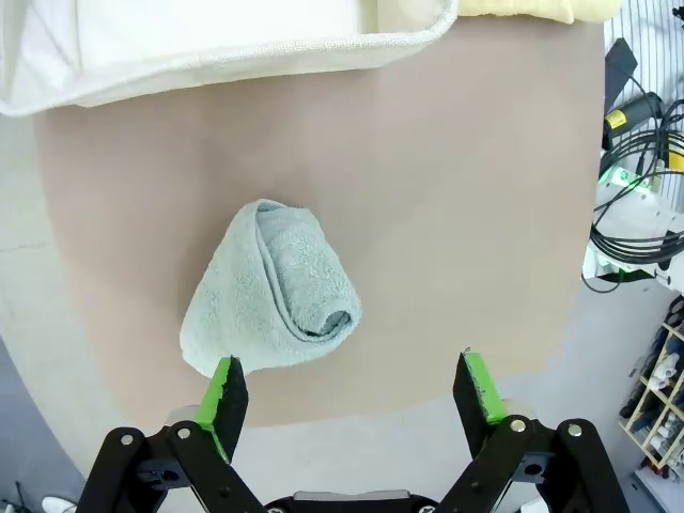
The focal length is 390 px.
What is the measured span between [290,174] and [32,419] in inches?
76.04

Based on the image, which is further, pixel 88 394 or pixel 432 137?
pixel 88 394

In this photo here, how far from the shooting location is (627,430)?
2.272 m

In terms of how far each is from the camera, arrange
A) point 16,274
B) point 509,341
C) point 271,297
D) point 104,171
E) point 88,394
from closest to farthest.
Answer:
point 271,297
point 104,171
point 509,341
point 16,274
point 88,394

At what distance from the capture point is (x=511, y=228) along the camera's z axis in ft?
1.276

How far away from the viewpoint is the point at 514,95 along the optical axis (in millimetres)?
331

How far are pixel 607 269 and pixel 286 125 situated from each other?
65.6 centimetres

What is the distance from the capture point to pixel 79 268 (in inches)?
12.42

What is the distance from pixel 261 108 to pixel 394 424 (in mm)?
1644

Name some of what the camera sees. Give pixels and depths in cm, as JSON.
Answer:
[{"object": "sage-green cone towel", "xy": [271, 288], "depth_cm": 20.1}]

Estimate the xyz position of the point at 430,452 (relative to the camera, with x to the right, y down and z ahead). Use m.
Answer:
(0.460, 1.001, 1.821)

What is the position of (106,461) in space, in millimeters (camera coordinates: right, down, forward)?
(-63, 54, 80)

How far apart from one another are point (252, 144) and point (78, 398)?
159.7 cm

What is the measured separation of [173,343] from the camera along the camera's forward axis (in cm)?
36.6

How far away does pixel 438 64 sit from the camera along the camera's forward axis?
1.009 ft

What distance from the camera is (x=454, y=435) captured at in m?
1.794

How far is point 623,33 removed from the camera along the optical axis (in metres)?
0.460

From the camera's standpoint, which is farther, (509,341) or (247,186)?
(509,341)
